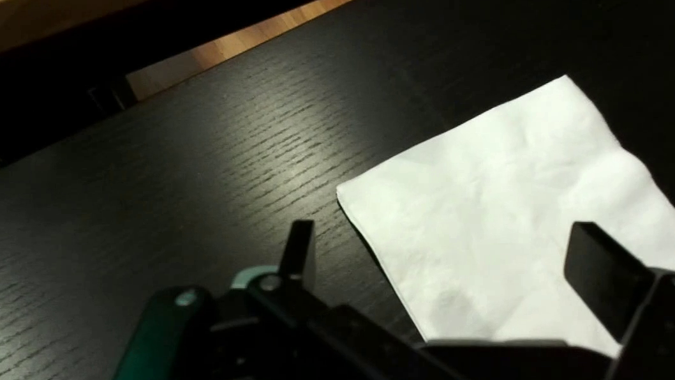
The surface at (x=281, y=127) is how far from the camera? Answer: roughly 28.1 cm
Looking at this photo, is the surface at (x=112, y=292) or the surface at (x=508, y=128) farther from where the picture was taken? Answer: the surface at (x=508, y=128)
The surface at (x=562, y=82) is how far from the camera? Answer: roughly 29.9 cm
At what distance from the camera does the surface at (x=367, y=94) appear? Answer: roughly 29.3 cm
